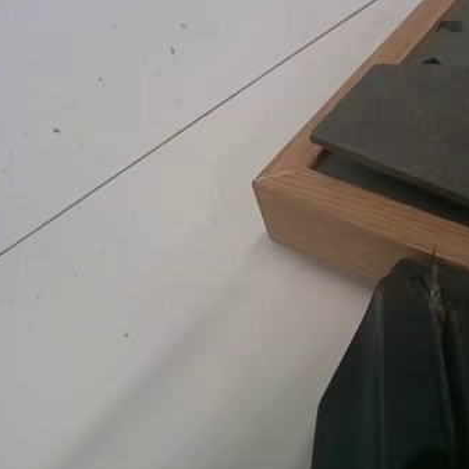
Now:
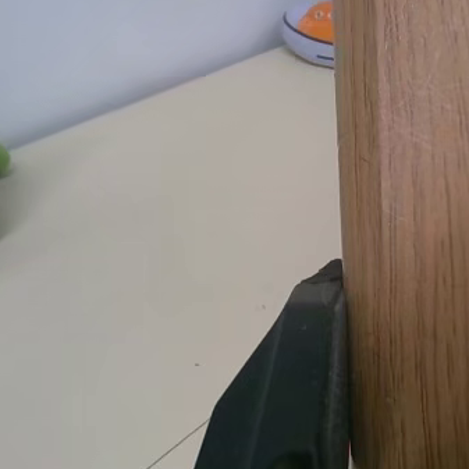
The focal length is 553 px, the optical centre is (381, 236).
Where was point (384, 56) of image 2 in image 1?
moved
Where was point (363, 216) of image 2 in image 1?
moved
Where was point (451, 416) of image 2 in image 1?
moved
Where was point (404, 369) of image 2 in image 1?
moved
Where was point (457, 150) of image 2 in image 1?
moved
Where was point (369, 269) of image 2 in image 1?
moved
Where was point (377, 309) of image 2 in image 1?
moved
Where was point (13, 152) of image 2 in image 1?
out of view
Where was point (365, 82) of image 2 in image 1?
moved
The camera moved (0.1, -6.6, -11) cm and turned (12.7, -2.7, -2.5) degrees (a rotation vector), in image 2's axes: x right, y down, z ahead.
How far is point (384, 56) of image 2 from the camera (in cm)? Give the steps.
Match in image 1: it moved, so can't triangulate
Depth ≈ 8.2 cm
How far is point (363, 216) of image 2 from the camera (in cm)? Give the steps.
Match in image 1: it moved, so can't triangulate
Depth ≈ 8.2 cm
